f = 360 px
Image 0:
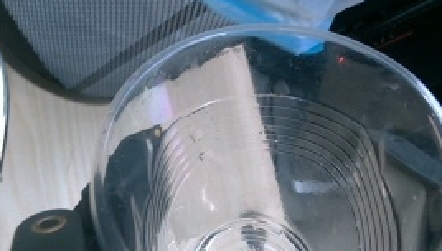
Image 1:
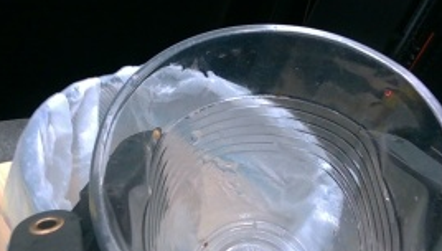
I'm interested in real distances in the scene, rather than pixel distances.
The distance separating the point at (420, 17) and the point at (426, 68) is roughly 10.9 inches.
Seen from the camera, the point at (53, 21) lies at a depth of 49.5 inches.
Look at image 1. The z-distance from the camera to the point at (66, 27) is 50.9 inches.
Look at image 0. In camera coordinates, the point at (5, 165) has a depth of 9.7 inches.
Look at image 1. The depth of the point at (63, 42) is 52.0 inches.
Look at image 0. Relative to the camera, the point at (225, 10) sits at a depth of 7.1 inches.
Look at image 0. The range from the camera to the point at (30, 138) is 10.5 inches.
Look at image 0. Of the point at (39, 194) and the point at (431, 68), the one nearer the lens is the point at (39, 194).
